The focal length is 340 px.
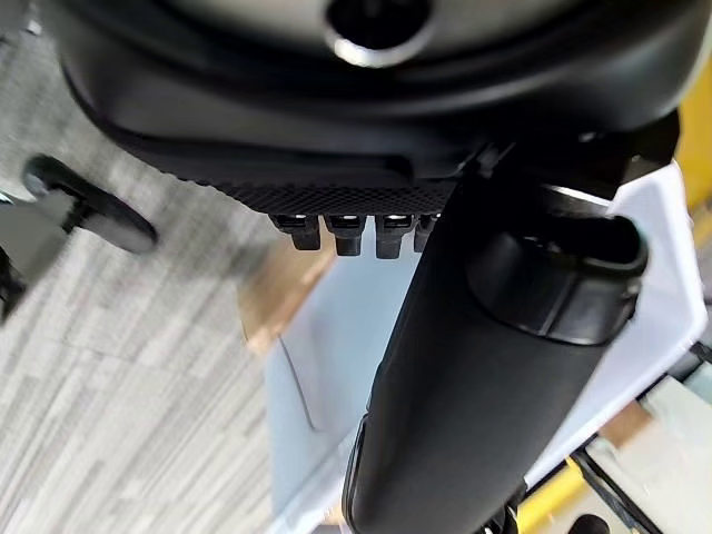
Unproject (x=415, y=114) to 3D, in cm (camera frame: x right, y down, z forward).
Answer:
(0.6, -2.5, 5.0)

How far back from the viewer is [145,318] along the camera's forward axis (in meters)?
0.64

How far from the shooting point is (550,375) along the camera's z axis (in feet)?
0.20

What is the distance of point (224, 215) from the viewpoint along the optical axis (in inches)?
23.56

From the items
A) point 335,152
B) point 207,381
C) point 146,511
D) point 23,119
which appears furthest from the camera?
point 146,511

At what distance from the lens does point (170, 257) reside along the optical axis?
603mm

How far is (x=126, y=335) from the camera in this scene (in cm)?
64.9

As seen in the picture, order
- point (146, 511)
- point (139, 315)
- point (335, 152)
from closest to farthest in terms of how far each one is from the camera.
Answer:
point (335, 152) < point (139, 315) < point (146, 511)

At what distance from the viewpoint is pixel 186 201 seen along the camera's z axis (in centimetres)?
56.7

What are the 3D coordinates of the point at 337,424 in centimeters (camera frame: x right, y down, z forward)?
(-3.9, 15.7, 36.6)

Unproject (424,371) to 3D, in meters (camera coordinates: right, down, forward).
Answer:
(0.010, 0.019, 0.070)

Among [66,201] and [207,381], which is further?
[207,381]

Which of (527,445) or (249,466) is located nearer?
(527,445)

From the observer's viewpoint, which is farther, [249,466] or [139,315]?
[249,466]

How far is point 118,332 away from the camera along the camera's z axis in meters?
0.64

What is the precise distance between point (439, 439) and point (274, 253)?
61.3cm

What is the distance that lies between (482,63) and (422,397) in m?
0.06

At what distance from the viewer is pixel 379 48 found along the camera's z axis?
44 millimetres

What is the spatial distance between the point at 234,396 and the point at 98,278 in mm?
397

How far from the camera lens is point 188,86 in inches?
1.85

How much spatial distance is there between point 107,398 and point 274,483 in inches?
20.86

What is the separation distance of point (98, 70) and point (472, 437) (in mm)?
90

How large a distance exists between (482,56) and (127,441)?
101.8 centimetres
